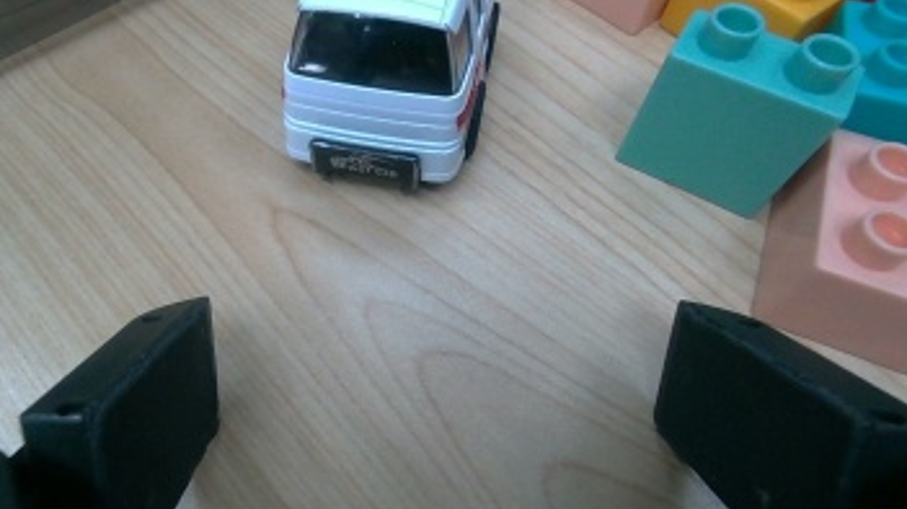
7 centimetres of clearance, enough for the teal brick at (x=750, y=99)? (Y/N)
Answer:
Y
How far are the teal brick at (x=750, y=99) and the white toy car at (x=391, y=55) from each other?
Answer:
6.7 centimetres
